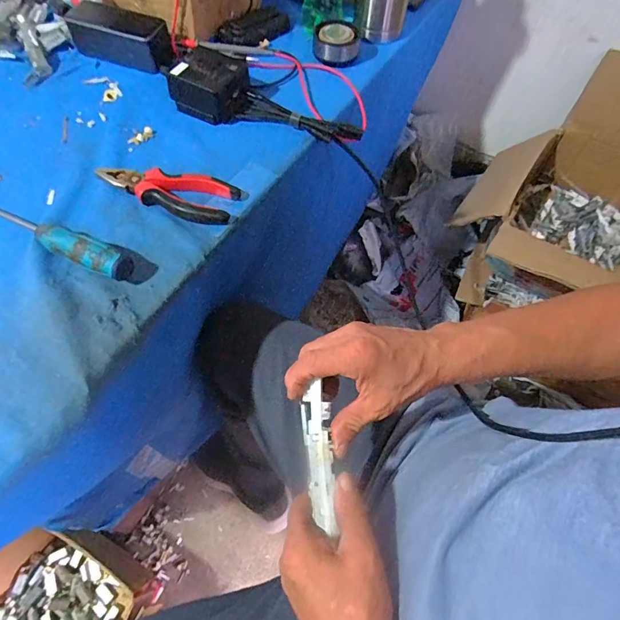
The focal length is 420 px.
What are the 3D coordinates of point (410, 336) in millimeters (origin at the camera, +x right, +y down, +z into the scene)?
(84, 22, 346)

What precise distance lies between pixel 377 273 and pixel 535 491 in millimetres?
889

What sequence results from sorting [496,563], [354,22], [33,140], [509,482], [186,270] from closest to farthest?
1. [496,563]
2. [509,482]
3. [186,270]
4. [33,140]
5. [354,22]

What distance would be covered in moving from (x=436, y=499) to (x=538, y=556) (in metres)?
0.082

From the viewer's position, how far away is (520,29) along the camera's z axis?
32.37 inches

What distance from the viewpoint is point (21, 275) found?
1.306ft

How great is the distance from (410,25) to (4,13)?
626mm

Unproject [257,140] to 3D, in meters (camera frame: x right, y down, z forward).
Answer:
(-0.066, -0.214, 0.525)

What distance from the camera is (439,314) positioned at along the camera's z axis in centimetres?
110.7

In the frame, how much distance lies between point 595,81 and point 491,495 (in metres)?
0.842

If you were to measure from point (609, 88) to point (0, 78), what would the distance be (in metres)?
0.994

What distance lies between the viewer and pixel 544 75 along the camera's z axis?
89.1 cm

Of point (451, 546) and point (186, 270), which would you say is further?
point (186, 270)

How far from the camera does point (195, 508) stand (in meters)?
0.887

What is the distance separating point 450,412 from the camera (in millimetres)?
421

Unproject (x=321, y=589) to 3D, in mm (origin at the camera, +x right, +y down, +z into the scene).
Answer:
(8, 187, 279)

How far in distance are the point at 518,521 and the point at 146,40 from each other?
0.657 metres

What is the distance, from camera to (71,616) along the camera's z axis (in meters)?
0.755

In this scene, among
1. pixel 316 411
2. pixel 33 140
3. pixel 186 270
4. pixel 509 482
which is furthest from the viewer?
pixel 33 140

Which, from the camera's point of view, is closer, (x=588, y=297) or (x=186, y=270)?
(x=588, y=297)

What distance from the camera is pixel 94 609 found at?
765mm

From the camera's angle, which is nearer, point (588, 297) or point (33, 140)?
point (588, 297)

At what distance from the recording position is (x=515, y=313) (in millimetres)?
363
